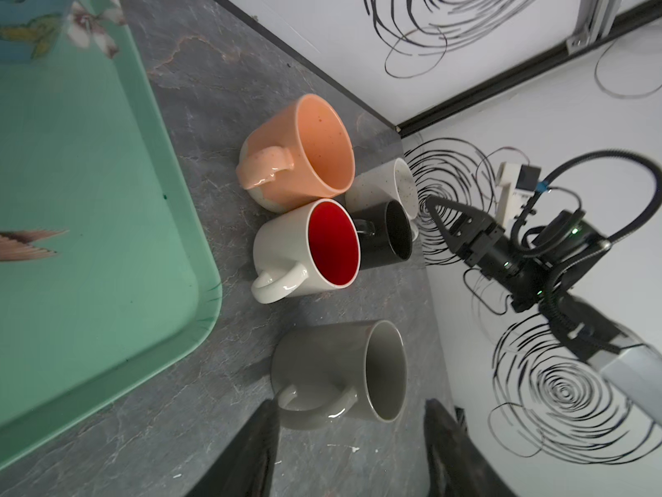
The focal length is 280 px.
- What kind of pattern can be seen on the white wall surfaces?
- Black, scribbly concentric loops
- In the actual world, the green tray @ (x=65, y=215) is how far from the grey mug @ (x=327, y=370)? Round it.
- 20 centimetres
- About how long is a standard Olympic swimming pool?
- A standard Olympic swimming pool is 50 metres long.
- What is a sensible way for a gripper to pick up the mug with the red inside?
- Grip it gently but firmly by the handle or around the body, keeping it level so it doesn't tip or knock the mugs beside it.
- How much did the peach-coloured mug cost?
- I can't tell its price from a photo.
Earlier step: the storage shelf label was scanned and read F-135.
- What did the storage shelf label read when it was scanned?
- F-135
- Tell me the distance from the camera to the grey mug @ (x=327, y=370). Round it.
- 23 centimetres
